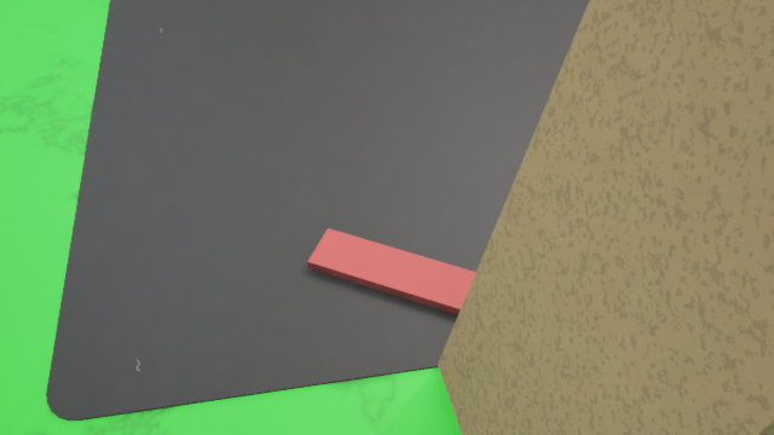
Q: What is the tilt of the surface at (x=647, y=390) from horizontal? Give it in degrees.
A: 78
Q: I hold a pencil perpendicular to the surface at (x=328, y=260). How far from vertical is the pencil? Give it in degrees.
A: 1
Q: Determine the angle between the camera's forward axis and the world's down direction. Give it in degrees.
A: 44
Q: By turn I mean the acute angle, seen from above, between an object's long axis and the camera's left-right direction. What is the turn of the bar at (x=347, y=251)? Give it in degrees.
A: 22
